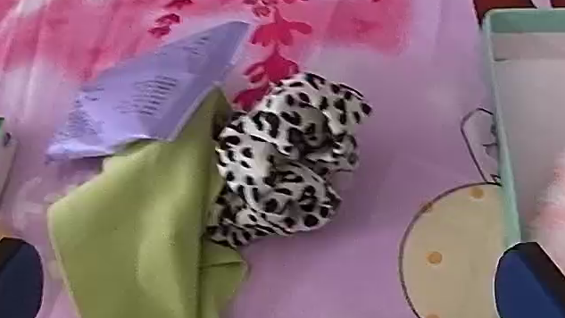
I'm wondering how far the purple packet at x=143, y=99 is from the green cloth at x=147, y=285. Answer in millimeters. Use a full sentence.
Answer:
The straight-line distance between the green cloth at x=147, y=285 and the purple packet at x=143, y=99 is 65 millimeters.
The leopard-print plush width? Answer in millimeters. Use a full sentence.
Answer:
A grasp on the leopard-print plush requires a jaw opening of about 42 millimeters.
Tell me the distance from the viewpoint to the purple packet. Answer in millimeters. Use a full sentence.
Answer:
The photo places the purple packet at a depth of 191 millimeters.
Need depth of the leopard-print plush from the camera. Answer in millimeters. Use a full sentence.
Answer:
The leopard-print plush sits 174 millimeters from the camera.
